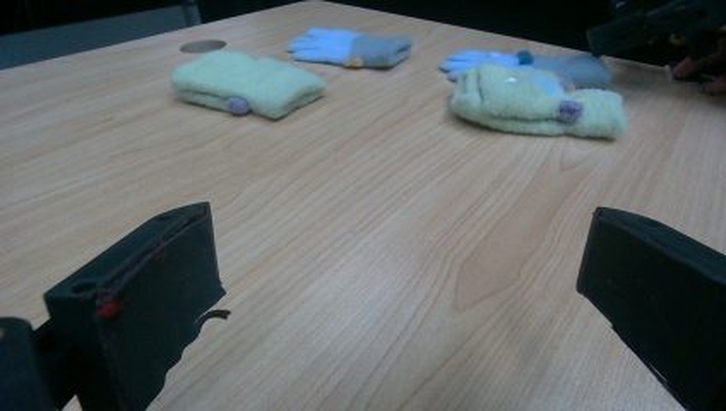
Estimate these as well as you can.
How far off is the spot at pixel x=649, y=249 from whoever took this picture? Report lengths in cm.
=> About 7.1 cm
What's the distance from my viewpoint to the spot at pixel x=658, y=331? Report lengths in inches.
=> About 2.8 in
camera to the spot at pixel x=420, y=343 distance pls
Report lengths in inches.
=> About 5.4 in
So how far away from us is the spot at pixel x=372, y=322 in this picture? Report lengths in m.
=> About 0.144 m
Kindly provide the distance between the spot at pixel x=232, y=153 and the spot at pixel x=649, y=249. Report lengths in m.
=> About 0.223 m
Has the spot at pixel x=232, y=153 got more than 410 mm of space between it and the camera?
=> No
